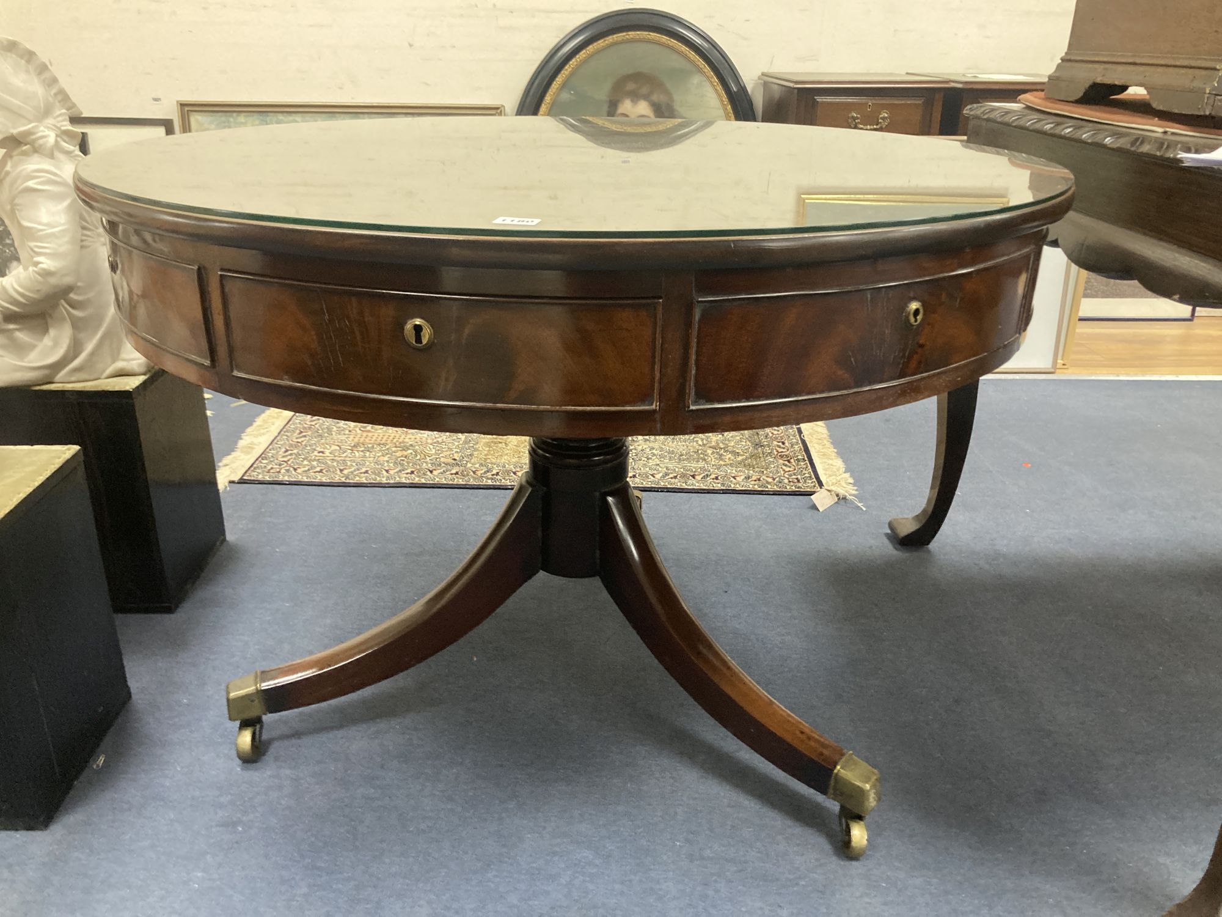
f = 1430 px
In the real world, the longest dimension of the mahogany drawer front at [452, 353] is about 0.36 meters.
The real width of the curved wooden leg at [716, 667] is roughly 0.06 meters.
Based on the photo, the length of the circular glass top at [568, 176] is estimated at 0.94 meters.
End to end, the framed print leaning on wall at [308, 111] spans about 0.73 meters.
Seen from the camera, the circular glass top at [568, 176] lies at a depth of 1.37 meters.
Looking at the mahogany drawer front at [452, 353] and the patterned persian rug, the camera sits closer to the mahogany drawer front.
